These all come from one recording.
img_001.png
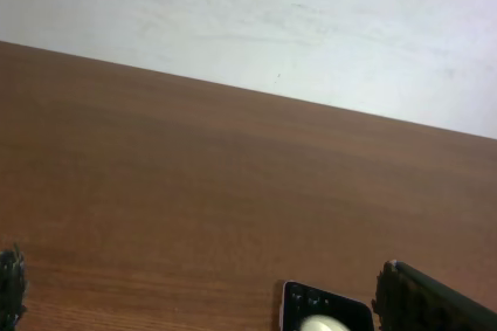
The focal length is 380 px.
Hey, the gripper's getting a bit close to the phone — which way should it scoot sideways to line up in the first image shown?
Right
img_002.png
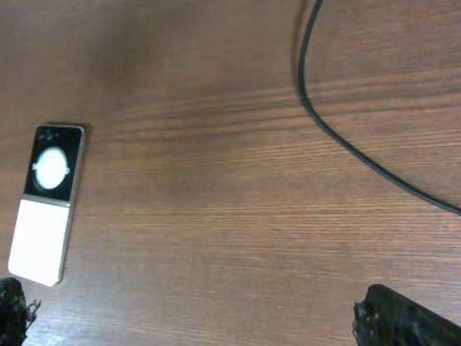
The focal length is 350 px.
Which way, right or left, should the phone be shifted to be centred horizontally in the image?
Right
